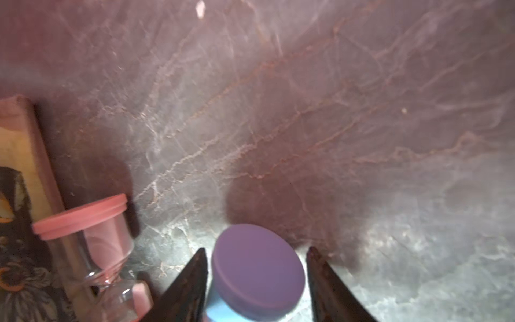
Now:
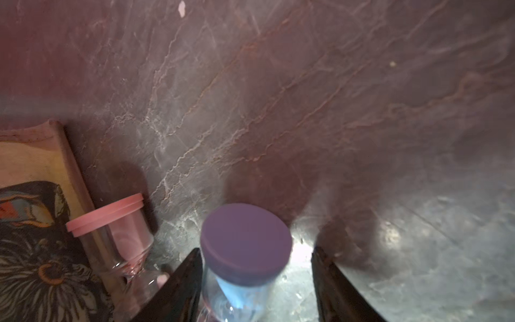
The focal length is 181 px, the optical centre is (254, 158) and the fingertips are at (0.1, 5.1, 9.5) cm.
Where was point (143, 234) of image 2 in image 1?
[124, 240]
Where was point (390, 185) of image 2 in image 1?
[387, 220]
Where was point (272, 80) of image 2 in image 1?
[288, 103]
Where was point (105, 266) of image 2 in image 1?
[72, 272]
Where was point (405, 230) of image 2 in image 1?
[394, 261]
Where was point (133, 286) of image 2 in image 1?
[105, 297]
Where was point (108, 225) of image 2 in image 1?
[86, 229]
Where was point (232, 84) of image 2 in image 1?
[245, 98]
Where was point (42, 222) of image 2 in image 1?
[2, 217]
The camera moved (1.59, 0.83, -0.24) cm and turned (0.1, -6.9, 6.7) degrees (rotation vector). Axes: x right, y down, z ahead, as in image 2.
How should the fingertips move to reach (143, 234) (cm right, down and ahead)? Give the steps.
Same point in image 1: (124, 240)
Lens distortion: small
Corrected for the turn = (124, 240) rotated by (-0.1, 6.9, -6.7) degrees = (164, 247)
Parallax in x = 164 − 143 = 21 px
Pixels from centre = 164 − 254 = -90 px
Depth = (focal length × move right − pixels from centre × move ahead) ÷ parallax = (181 × 1.59 − (-90) × (-0.24)) ÷ 21 = (287.79 − 21.6) ÷ 21 = 266.19 ÷ 21 = 12.7 cm
Right of the camera ≈ -7.8 cm
Down from the camera ≈ 5.0 cm
From the fingertips = (right, down, depth) − fingertips = (-7.8, 5.0, 12.7) − (0.1, 5.1, 9.5) = (-7.9, -0.1, 3.2) cm
Between the fingers? no
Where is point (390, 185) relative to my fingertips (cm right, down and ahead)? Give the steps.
Same point in image 1: (387, 220)
Lens distortion: small
Corrected for the turn = (387, 220) rotated by (-0.1, 6.9, -6.7) degrees = (431, 208)
Parallax in x = 431 − 390 = 41 px
Pixels from centre = 431 − 254 = 177 px
Depth = (focal length × move right − pixels from centre × move ahead) ÷ parallax = (181 × 1.59 − 177 × (-0.24)) ÷ 41 = (287.79 − (-42.48)) ÷ 41 = 330.27 ÷ 41 = 8.1 cm
Right of the camera = (x − centre x) × depth ÷ focal length = (390 − 254) × 8.1 ÷ 181 = 6.1 cm
Down from the camera = (y − centre y) × depth ÷ focal length = (185 − 158) × 8.1 ÷ 181 = 1.2 cm
From the fingertips = (right, down, depth) − fingertips = (6.1, 1.2, 8.1) − (0.1, 5.1, 9.5) = (6.0, -3.9, -1.4) cm
Between the fingers? no
